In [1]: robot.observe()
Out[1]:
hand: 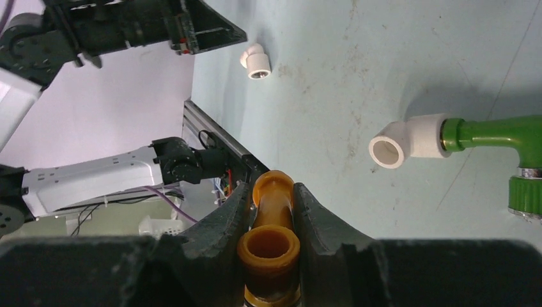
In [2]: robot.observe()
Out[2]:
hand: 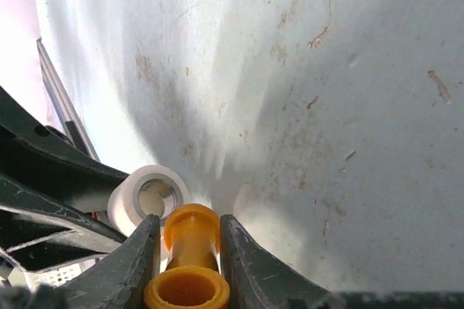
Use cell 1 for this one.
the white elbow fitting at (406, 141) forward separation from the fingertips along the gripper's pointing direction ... 0.074 m
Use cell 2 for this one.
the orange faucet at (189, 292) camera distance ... 0.106 m
